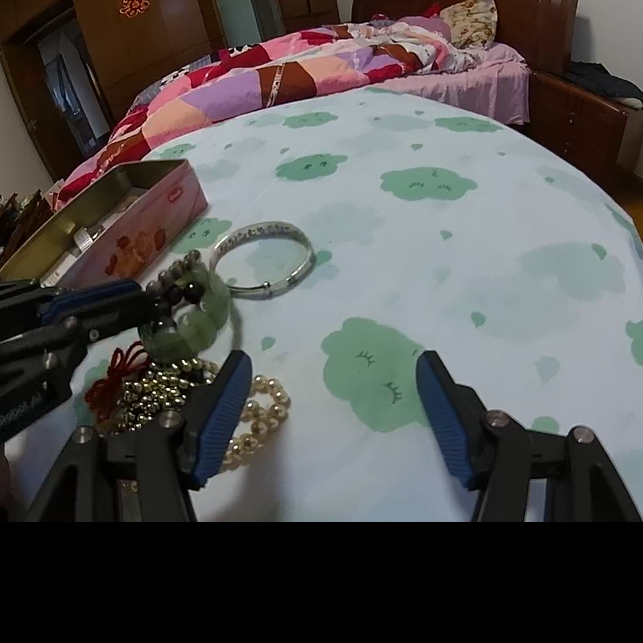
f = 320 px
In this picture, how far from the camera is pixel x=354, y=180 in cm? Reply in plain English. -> Pixel x=354, y=180 lies at roughly 24.4 cm from the camera.
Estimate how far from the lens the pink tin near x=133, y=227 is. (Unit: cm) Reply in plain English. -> The pink tin near x=133, y=227 is at a depth of 20.8 cm.
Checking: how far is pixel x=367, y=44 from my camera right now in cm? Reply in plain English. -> The range from the camera to pixel x=367, y=44 is 109.5 cm.
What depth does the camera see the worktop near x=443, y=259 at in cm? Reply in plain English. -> The distance between the lens and the worktop near x=443, y=259 is 16.8 cm.
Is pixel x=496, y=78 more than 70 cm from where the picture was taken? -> Yes.
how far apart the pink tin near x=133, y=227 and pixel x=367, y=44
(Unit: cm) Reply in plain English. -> The direct distance between the pink tin near x=133, y=227 and pixel x=367, y=44 works out to 129.4 cm.
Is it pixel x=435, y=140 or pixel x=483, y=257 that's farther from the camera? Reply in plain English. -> Between pixel x=435, y=140 and pixel x=483, y=257, the object deeper in the scene is pixel x=435, y=140.
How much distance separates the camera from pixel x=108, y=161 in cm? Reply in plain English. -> From the viewpoint of this photo, pixel x=108, y=161 is 79.4 cm away.
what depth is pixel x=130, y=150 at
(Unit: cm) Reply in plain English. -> Pixel x=130, y=150 has a depth from the camera of 80.3 cm.
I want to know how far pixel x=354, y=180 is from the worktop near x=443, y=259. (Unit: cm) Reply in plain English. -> The segment joining pixel x=354, y=180 and the worktop near x=443, y=259 has a length of 10.7 cm.
